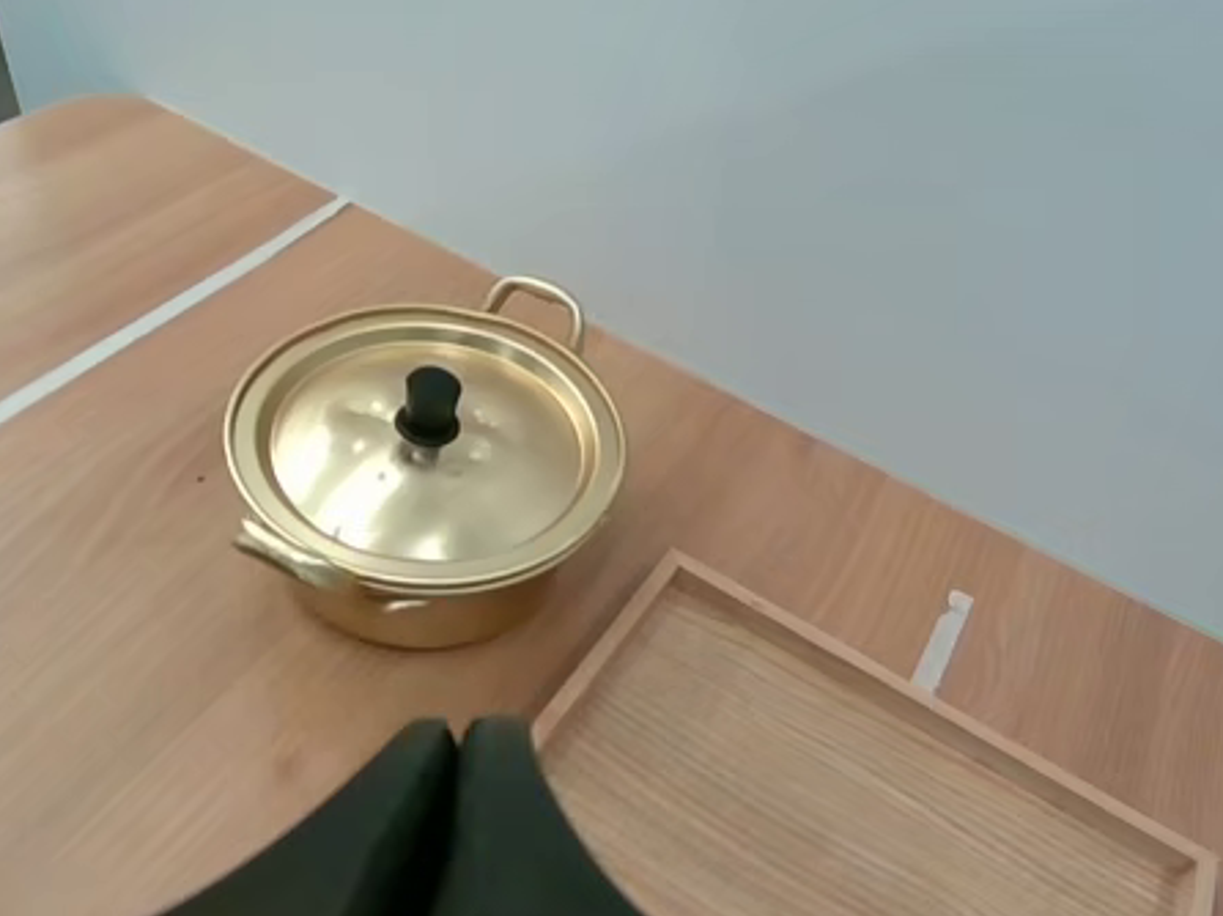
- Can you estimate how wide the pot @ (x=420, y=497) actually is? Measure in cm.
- about 16.1 cm
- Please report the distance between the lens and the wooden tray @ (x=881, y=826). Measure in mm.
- about 430 mm
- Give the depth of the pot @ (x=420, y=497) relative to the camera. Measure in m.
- about 0.427 m
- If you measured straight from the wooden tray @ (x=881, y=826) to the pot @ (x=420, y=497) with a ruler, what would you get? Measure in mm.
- about 229 mm
